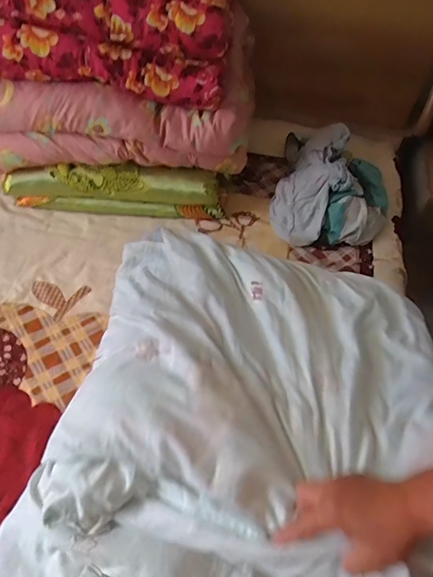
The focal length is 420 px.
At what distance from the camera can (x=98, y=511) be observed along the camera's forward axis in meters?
0.499

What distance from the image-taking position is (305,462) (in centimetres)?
50.8

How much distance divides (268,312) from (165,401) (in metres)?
0.215

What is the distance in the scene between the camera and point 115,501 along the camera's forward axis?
19.75 inches

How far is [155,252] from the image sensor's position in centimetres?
70.1

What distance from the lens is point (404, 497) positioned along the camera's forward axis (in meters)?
0.408

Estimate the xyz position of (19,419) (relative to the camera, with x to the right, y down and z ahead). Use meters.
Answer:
(-0.331, 0.220, 0.703)

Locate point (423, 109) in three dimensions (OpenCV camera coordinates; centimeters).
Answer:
(55.1, -47.8, 111.5)

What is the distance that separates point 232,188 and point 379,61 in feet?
1.669

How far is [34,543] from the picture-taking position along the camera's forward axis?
1.785ft

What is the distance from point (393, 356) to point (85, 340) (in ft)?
1.771

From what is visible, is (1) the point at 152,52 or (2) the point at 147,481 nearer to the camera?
(2) the point at 147,481

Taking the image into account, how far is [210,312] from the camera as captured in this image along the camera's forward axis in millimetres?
631

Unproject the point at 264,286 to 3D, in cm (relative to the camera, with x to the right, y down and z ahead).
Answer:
(7.7, -0.3, 66.7)

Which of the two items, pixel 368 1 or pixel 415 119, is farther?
pixel 415 119

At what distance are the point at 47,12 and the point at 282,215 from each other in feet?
1.925

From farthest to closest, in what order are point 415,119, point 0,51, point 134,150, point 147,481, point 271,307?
point 415,119 → point 134,150 → point 0,51 → point 271,307 → point 147,481

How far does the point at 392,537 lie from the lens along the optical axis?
15.17 inches

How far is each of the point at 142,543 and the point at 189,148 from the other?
27.03 inches

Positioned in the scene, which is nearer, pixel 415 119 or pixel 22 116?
pixel 22 116

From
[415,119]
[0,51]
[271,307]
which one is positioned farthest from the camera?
[415,119]

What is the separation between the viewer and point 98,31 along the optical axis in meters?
0.714

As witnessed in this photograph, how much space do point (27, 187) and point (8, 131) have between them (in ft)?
0.476
